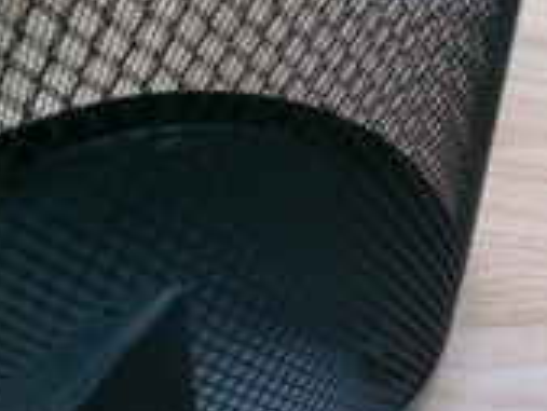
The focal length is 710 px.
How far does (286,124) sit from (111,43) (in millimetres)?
28

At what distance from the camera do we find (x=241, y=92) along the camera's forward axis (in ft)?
0.366

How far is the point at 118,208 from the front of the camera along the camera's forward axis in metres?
0.115

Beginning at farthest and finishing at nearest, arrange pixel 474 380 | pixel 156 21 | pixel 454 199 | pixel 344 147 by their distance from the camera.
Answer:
pixel 474 380, pixel 454 199, pixel 344 147, pixel 156 21

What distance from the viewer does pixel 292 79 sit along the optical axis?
112mm

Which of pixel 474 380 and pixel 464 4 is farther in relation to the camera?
pixel 474 380

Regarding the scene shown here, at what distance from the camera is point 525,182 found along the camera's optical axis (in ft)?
0.871

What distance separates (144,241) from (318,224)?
3.4cm

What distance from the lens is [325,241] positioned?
5.10 inches

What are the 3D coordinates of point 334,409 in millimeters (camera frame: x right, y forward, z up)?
(14, 152, -45)

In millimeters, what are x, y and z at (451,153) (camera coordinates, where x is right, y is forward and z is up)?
(36, 138, 10)

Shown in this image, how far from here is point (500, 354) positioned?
0.664ft

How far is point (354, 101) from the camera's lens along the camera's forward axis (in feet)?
0.392

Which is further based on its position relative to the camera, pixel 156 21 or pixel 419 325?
pixel 419 325

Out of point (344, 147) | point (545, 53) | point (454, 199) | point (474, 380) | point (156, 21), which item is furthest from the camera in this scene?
point (545, 53)

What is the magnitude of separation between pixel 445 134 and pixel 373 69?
2.5 centimetres

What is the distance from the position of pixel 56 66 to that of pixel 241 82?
25 millimetres

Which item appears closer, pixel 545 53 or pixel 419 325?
pixel 419 325

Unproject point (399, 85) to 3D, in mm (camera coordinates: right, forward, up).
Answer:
(22, 122, 21)

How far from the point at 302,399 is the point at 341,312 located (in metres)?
0.021

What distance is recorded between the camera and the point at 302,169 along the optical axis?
0.121 meters

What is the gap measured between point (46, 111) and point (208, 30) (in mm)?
25

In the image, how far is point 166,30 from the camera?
0.103 metres
